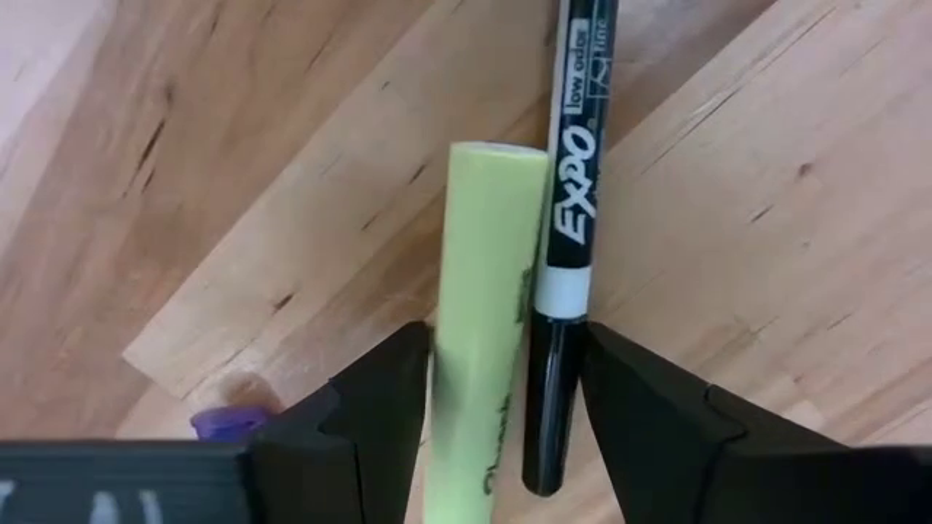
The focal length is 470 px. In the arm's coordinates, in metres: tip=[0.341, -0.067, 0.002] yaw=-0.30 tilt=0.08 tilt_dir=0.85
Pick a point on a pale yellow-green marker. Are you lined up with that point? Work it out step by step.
Pale yellow-green marker: at (497, 182)
Spot straight below the gripper: (512, 348)
Gap right in the picture ≈ -0.005 m
Gap up in the picture ≈ 0.039 m
Picture right, in the arm's axes = (cos(yaw), sin(yaw)) = (cos(-0.30), sin(-0.30)) = (0.955, -0.296)
Picture up, in the arm's axes = (-sin(yaw), cos(yaw)) = (0.296, 0.955)
Move = gap right × picture right + gap up × picture up = -0.005 × (0.955, -0.296) + 0.039 × (0.296, 0.955) = (0.007, 0.039) m
New position = tip + move = (0.341, -0.067) + (0.007, 0.039) = (0.348, -0.028) m
Distance to move = √(0.007² + 0.039²) = 0.040 m
Lined up (within 0.02 m)? 0.040 ≥ 0.02, so no
